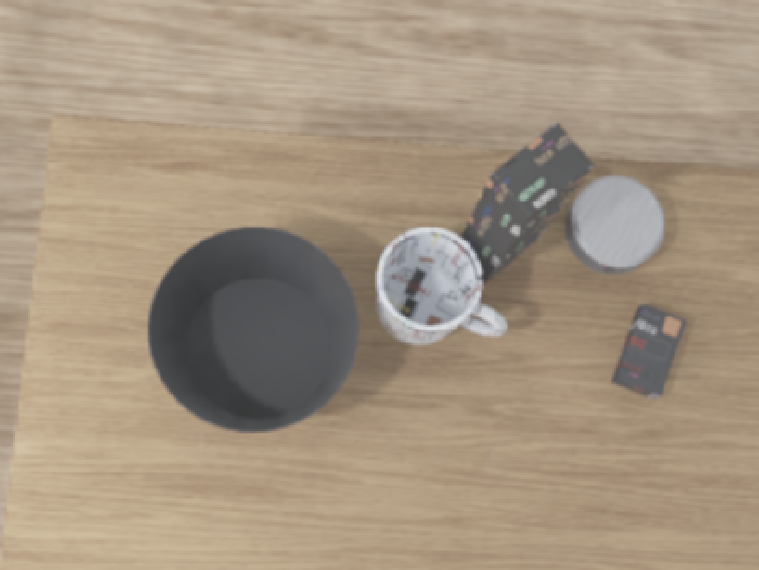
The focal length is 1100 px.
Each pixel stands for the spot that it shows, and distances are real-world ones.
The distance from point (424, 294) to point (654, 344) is 21 centimetres.
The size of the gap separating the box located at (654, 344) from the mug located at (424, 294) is 11 centimetres.
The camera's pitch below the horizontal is 76°.
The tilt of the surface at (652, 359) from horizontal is 0°.
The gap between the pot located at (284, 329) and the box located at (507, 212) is 11 centimetres.
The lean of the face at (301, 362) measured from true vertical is 90°.
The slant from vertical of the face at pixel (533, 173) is 90°.
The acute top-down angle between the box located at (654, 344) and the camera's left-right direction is 69°.
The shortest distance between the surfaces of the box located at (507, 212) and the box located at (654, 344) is 11 centimetres.
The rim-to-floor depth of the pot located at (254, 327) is 9 centimetres.
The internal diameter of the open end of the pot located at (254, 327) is 17 centimetres.
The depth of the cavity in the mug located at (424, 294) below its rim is 9 centimetres.
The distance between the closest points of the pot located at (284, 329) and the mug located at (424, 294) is 2 centimetres.
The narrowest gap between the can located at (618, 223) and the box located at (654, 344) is 3 centimetres.
